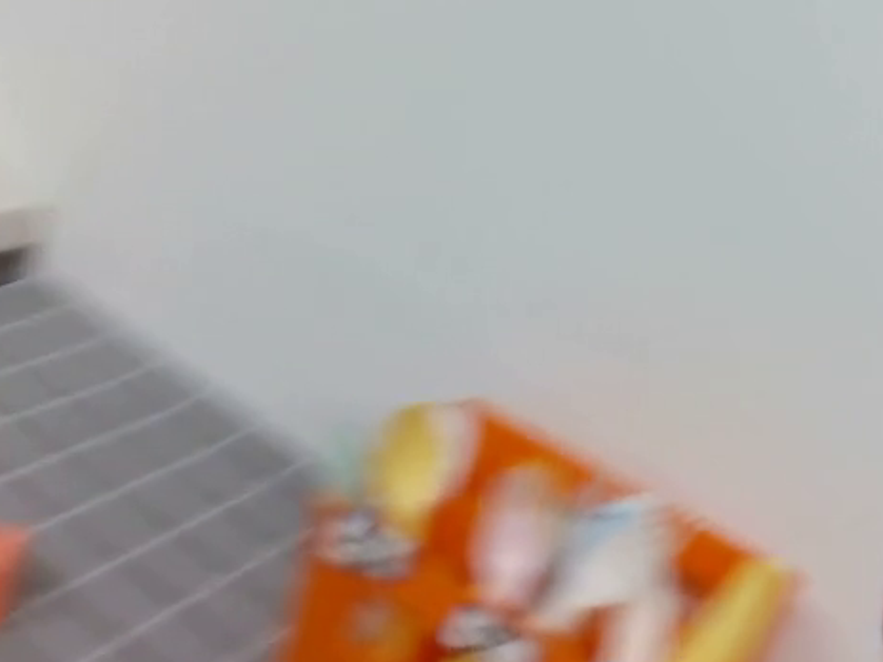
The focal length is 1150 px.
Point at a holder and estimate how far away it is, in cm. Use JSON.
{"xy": [358, 628], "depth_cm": 54.6}
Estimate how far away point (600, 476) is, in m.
0.62
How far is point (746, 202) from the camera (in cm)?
60.5
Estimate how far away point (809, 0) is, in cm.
57.0
